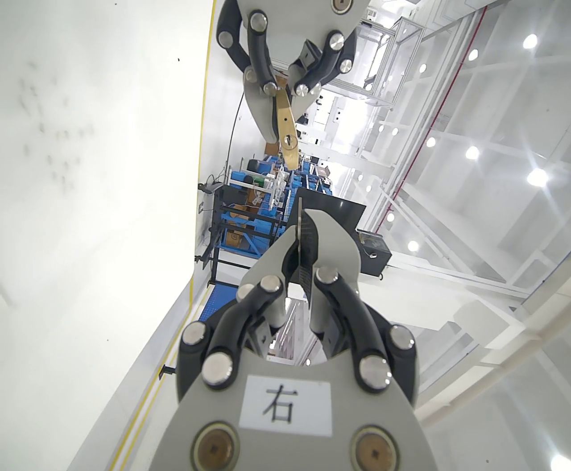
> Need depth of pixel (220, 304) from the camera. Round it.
12 ft
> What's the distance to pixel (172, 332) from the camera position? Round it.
9 ft
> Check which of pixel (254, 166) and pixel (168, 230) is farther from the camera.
pixel (254, 166)
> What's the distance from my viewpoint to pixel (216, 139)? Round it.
7 ft
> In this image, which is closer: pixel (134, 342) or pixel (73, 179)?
pixel (73, 179)
